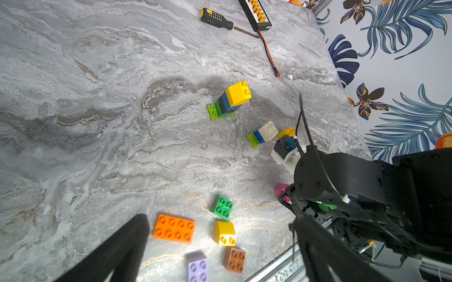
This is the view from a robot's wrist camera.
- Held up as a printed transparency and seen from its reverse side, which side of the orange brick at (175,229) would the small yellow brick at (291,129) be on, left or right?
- left
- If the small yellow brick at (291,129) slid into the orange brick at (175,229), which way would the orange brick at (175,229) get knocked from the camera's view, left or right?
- left
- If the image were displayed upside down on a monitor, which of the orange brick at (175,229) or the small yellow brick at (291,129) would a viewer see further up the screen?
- the orange brick
